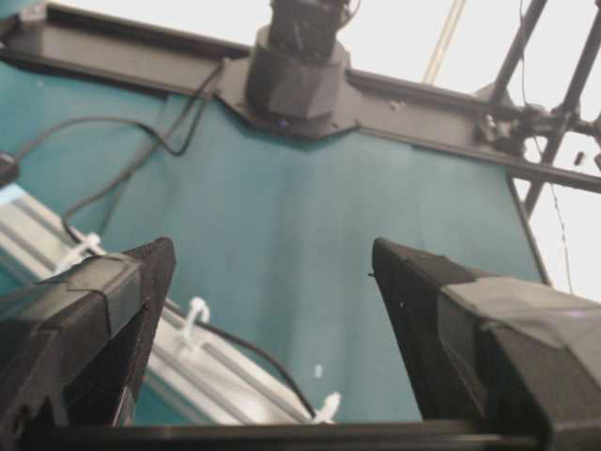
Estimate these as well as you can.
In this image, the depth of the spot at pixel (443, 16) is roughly 146 cm.
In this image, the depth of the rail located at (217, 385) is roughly 44 cm.
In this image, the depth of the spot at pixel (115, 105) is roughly 77 cm.
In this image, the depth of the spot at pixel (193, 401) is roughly 43 cm.
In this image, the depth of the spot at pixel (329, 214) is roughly 68 cm.
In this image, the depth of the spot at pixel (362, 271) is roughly 61 cm.
